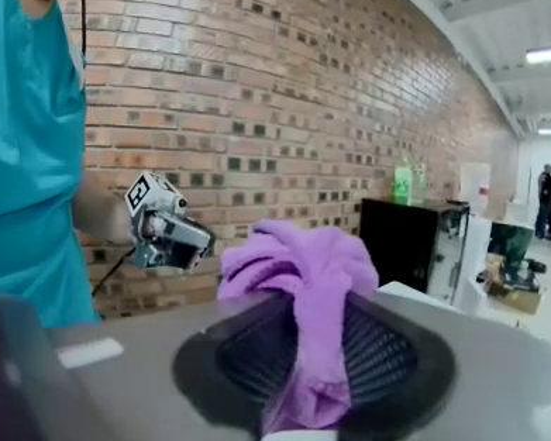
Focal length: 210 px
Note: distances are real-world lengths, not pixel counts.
Prompt: Give me the direct distance from the spot at (x=175, y=250) to the spot at (x=293, y=159). Round it. Answer in a sentence.
Response: The distance is about 57 cm.

Prompt: The spot at (x=382, y=166) closer than the spot at (x=202, y=135)? (yes/no)
Response: No.

Prompt: Where along the depth axis is the spot at (x=293, y=159), counting from the camera? Round it. Answer in a sentence.
Response: It's 80 cm away.

Prompt: For this image, determine the depth of the spot at (x=175, y=250). Round it. Answer in a sentence.
Response: The depth is 38 cm.

Prompt: Tell me how far into the scene the spot at (x=264, y=154) sits, measured from the camera. Round it. Answer in a sentence.
Response: That's 75 cm.

Prompt: Not the pixel distance, the real one: how far is the spot at (x=202, y=135) from the spot at (x=269, y=17)? Round it. Tell me briefly.
Response: 53 cm

Prompt: Checking: how far is the spot at (x=230, y=21) from the spot at (x=264, y=154)? Round it. Tell me briefly.
Response: Roughly 51 cm in a straight line.

Prompt: What's the camera depth reading for the spot at (x=230, y=21)? Round it. Tell me briefly.
Response: Somewhere near 57 cm.

